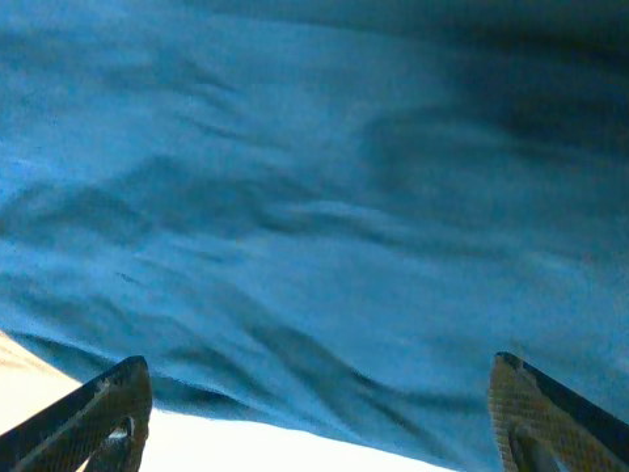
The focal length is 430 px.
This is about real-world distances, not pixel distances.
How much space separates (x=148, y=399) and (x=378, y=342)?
118 mm

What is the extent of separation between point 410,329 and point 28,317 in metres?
0.24

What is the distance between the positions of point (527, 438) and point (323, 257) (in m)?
0.12

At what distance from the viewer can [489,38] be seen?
0.16 m

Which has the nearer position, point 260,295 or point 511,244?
point 511,244

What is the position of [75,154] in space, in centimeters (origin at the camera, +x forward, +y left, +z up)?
(24.7, 13.9, 4.8)

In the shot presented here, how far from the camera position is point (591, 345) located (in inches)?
6.54

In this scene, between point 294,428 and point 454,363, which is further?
point 294,428

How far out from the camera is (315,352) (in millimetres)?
207

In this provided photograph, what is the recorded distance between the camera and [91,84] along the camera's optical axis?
0.23 metres

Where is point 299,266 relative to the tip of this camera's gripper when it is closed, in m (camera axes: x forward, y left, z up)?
(0.107, 0.007, 0.020)

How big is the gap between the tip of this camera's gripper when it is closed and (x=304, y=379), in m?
0.12

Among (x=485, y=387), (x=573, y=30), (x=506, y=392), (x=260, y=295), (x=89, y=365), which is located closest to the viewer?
(x=506, y=392)

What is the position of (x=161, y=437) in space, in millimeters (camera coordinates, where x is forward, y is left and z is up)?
(250, 90, -119)

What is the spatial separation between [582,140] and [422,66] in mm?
67

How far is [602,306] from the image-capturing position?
163 mm

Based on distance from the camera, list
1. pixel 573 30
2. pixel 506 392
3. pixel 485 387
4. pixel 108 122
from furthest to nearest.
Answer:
1. pixel 108 122
2. pixel 485 387
3. pixel 573 30
4. pixel 506 392

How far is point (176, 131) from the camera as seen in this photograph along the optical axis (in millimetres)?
214

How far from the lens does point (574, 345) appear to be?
0.17 m

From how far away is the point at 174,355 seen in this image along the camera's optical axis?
0.23 meters

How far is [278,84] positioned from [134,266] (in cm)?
12.7

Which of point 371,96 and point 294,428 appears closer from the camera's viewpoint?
point 371,96

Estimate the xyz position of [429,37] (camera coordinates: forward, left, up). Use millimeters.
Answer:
(169, -46, 80)

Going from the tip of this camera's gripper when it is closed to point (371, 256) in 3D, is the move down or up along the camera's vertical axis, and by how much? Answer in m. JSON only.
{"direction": "up", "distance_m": 0.025}

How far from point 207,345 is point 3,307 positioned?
159 mm

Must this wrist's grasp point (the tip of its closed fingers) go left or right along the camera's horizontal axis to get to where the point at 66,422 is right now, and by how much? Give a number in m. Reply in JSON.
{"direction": "left", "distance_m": 0.039}

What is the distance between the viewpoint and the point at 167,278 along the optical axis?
0.23 meters
